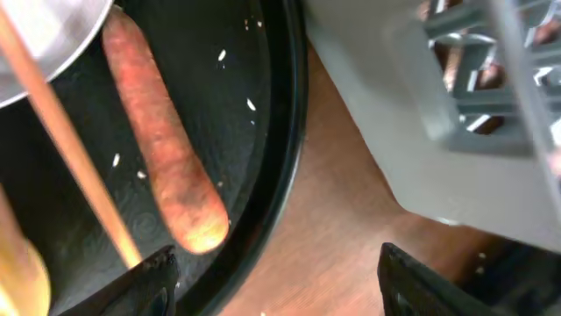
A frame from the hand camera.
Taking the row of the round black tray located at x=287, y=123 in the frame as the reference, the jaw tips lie below it.
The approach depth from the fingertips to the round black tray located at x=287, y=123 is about 8.0 cm.
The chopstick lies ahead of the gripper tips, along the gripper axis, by 3.7 cm.
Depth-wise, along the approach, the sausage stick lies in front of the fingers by 5.3 cm.
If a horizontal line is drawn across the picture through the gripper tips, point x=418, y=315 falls below it.
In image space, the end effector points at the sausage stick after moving up.
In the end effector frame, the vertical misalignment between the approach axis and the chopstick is 2.8 cm up.
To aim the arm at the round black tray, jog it 0.4 cm right and 2.0 cm up.
